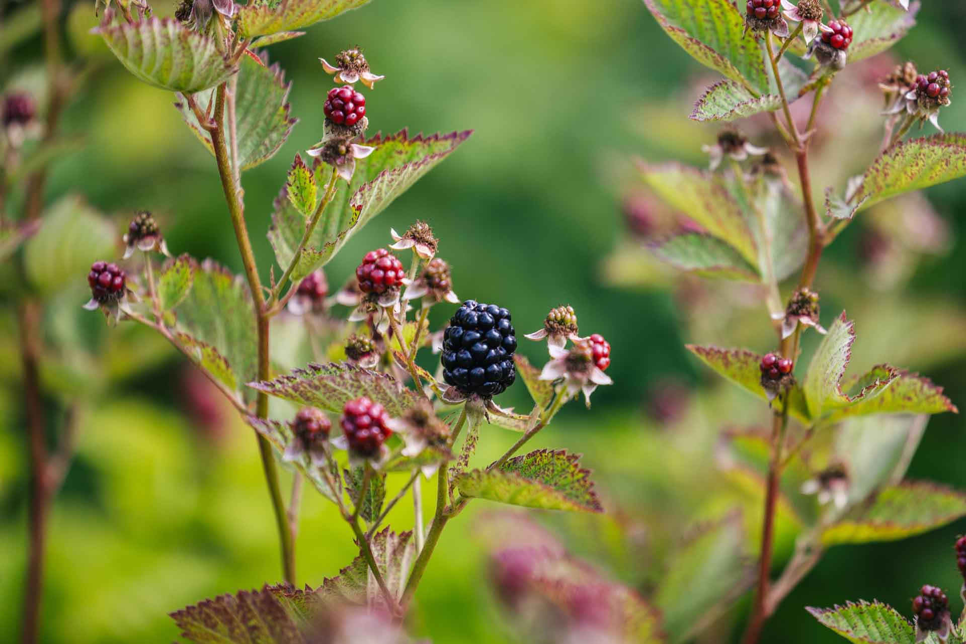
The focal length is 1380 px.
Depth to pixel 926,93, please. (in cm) 39.8
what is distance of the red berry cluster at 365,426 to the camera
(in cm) 33.4
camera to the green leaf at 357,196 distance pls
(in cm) 36.8
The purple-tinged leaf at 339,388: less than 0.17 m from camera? No
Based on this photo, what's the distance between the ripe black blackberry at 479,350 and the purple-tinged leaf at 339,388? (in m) 0.038
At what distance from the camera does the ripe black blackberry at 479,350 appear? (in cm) 36.3
